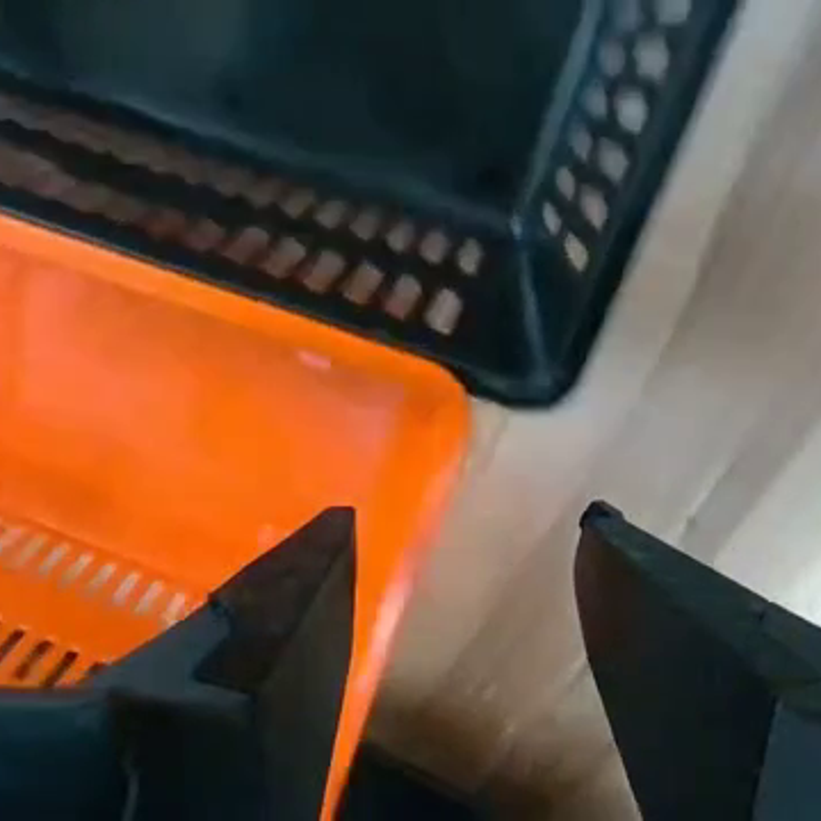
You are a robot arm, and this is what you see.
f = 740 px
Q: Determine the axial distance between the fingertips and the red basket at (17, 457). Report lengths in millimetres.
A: approximately 80mm
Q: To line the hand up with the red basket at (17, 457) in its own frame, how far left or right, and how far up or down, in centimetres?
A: left 11.3cm / down 2.0cm
